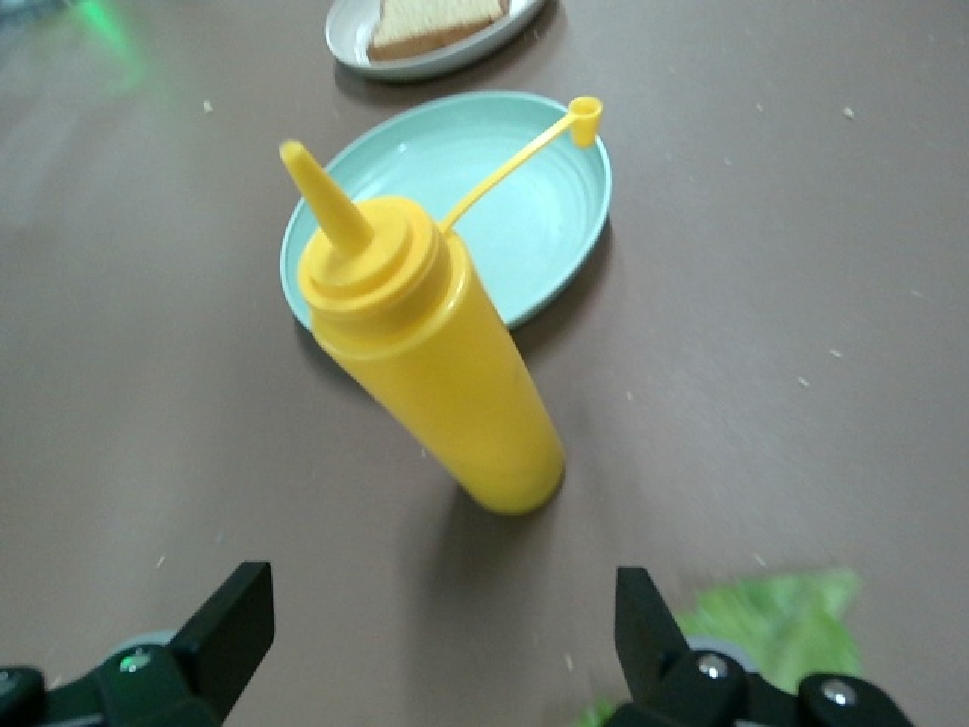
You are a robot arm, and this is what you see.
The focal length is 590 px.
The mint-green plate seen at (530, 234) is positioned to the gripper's right.
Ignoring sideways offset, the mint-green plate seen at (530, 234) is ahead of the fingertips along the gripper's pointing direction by 182 mm.
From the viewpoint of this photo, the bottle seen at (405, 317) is 138 mm away.
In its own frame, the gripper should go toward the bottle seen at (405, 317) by 9 mm left and 74 mm up.
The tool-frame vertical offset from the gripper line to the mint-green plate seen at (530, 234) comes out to 114 mm up.
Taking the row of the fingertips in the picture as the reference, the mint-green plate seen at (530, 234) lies above it.
